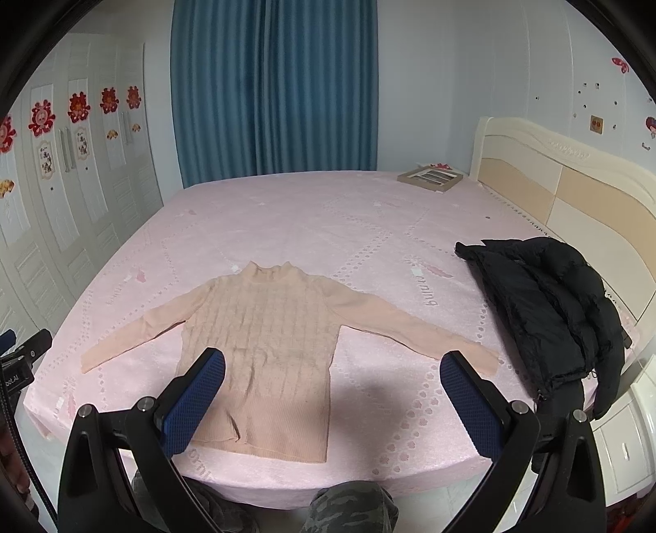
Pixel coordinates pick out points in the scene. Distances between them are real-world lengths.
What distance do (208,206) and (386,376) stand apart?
3.762ft

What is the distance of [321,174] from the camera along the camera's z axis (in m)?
1.534

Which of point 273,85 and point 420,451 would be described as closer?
point 420,451

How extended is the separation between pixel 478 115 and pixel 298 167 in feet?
5.178

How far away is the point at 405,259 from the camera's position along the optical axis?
748 mm

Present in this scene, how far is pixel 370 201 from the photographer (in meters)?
1.129

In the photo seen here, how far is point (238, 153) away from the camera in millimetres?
1900

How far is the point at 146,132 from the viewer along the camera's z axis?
63.20 inches

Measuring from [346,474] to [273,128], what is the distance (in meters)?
2.186

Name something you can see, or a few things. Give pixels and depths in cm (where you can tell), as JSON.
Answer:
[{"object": "headboard", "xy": [566, 192]}, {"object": "pink bed", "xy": [329, 230], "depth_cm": 89.6}, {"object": "flat box", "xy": [430, 177], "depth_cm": 140.8}, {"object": "black puffer jacket", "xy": [549, 311], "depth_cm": 41.4}, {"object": "small peach knit sweater", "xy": [266, 339], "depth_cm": 50.0}]

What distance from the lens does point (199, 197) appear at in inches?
50.38

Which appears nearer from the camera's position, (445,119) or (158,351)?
(158,351)

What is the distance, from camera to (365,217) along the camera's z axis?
3.240 ft

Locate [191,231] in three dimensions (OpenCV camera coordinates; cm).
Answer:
(-58.9, -19.7, 92.6)

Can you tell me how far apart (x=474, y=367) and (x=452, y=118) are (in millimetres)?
2266

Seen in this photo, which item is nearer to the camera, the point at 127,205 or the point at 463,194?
the point at 463,194

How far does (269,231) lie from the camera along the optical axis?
35.22 inches

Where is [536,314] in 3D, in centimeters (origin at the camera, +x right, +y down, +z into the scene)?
(43.6, 7.7, 41.2)
